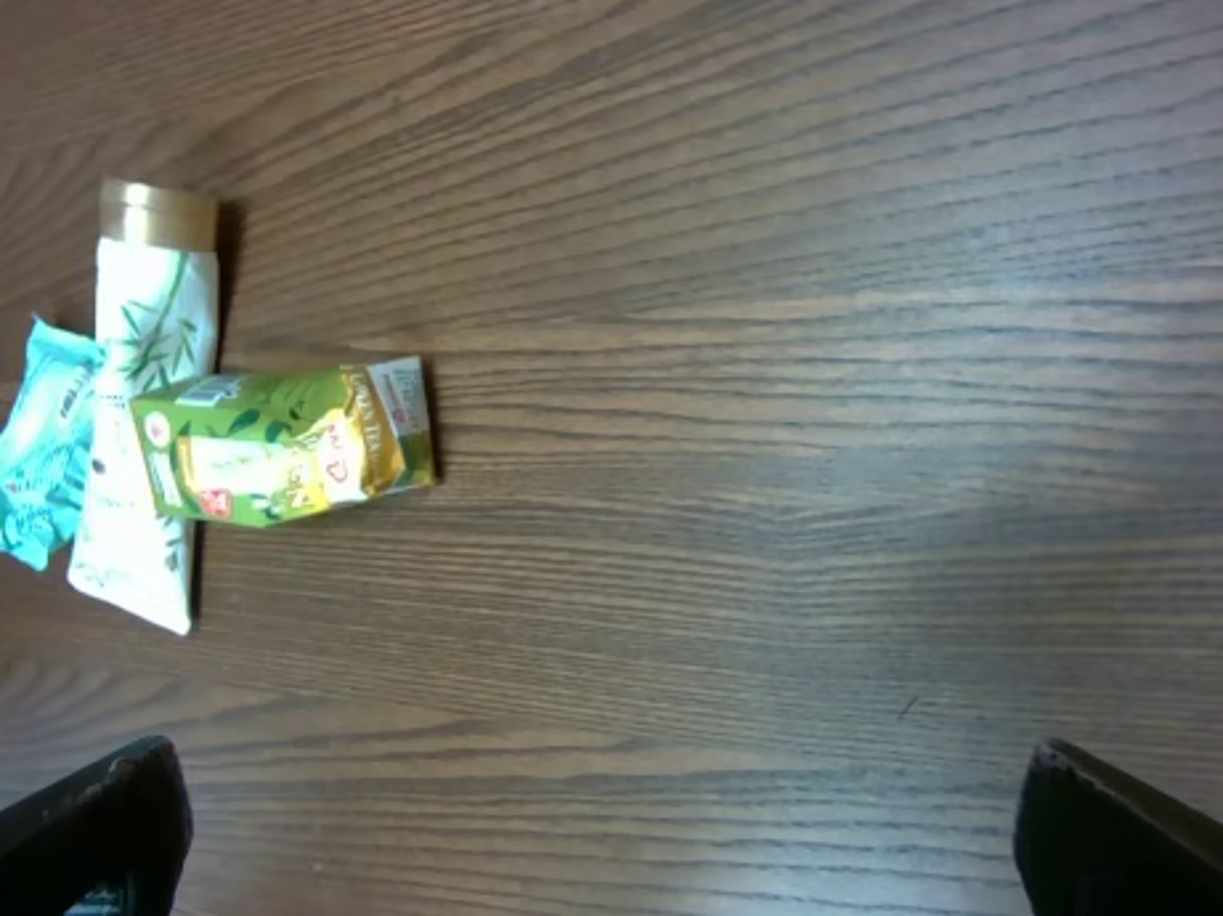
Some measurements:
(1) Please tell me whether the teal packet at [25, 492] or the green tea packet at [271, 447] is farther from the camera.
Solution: teal packet
